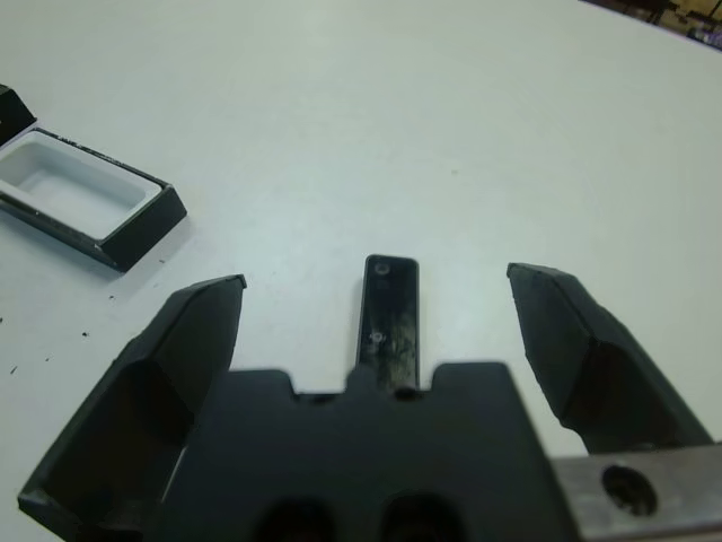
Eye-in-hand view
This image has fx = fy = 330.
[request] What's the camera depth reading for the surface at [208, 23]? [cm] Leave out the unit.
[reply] 32.1
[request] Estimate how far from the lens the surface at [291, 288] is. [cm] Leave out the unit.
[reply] 17.4
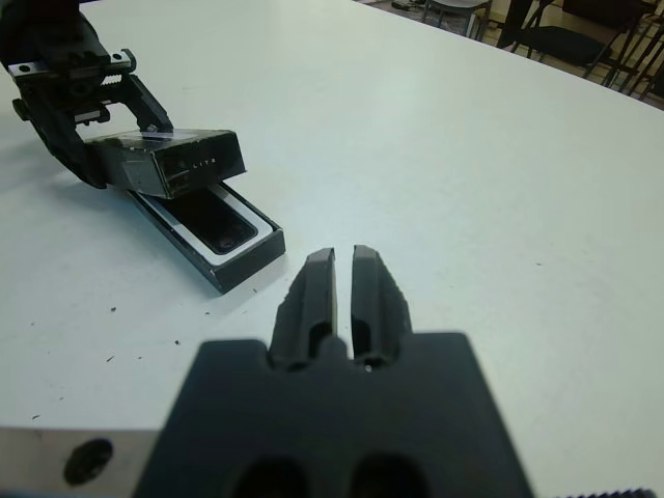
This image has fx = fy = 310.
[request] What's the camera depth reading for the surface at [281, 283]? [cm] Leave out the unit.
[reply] 18.8
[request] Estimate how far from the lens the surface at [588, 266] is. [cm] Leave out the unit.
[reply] 21.8
